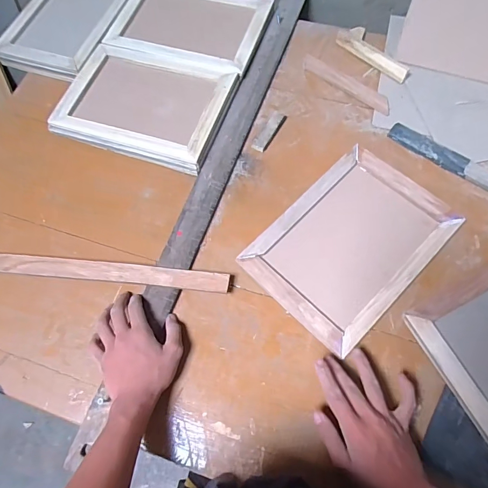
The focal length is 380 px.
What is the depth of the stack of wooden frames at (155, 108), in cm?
70.1
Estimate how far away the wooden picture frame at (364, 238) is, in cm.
58.7
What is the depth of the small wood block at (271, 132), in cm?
69.0
